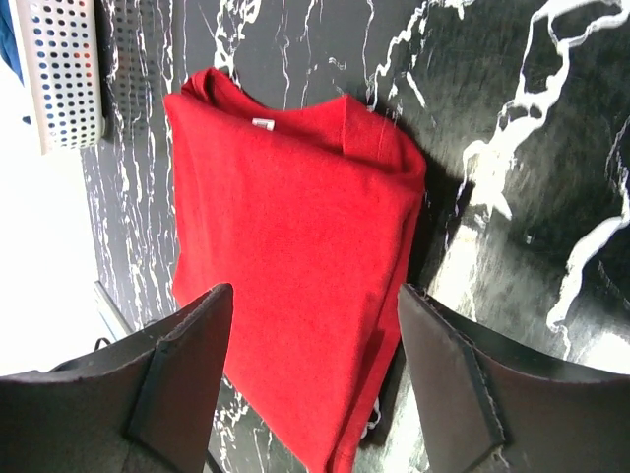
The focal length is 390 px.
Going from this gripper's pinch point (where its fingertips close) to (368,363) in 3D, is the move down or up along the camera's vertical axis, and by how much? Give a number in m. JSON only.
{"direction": "down", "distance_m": 0.046}

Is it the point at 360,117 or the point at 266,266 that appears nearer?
the point at 360,117

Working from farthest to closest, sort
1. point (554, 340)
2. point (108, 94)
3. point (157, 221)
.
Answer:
point (108, 94), point (157, 221), point (554, 340)

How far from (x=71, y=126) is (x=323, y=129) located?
0.433 metres

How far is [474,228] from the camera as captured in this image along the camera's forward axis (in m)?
0.167

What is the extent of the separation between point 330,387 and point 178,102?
235 mm

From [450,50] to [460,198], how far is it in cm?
6.1

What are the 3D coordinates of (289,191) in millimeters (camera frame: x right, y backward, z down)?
(-16, -216, -27)

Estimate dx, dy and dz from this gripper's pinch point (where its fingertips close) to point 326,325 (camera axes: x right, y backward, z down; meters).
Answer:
(0.006, -0.064, 0.027)

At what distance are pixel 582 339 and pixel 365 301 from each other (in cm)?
8.9

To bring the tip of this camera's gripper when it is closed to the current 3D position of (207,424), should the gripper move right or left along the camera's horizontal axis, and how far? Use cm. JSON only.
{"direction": "left", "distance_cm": 3.2}

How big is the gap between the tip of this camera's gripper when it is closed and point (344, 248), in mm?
49

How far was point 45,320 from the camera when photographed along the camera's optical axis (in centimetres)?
81.2

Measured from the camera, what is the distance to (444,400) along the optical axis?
0.097 m

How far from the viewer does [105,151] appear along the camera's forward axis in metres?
0.556

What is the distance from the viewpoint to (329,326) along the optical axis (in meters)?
0.212

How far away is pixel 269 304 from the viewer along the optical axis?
9.85 inches

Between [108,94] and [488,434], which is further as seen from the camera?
[108,94]

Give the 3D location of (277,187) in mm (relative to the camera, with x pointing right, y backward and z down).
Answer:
(-24, -224, -31)

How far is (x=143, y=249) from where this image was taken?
52.5cm

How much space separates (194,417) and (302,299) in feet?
0.412

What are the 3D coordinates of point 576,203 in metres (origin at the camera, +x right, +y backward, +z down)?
(0.092, -0.136, -0.013)

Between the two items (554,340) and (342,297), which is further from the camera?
(342,297)

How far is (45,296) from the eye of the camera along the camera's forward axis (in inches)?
31.06

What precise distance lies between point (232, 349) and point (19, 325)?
748mm

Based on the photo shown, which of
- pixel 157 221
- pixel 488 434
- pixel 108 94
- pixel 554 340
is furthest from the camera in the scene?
pixel 108 94

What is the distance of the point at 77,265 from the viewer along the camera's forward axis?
2.635 feet
